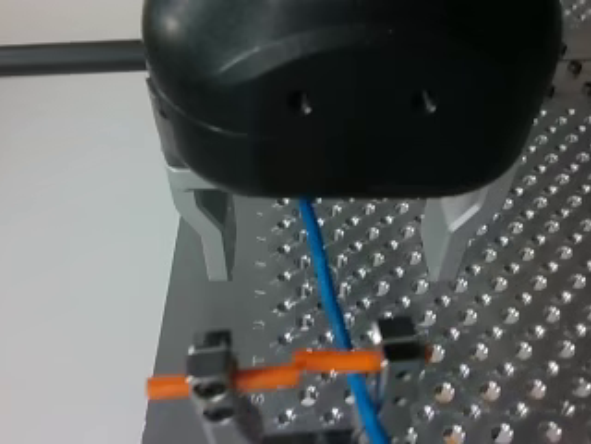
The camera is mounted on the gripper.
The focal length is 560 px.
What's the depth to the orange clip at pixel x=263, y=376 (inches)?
around 3.0 in
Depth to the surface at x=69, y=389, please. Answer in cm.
around 27.8 cm
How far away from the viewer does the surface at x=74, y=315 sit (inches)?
around 12.3 in
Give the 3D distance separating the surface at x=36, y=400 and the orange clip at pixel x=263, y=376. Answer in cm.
around 24.2 cm
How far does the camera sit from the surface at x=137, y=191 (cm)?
around 38.9 cm
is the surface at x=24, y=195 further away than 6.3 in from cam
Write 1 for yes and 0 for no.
1
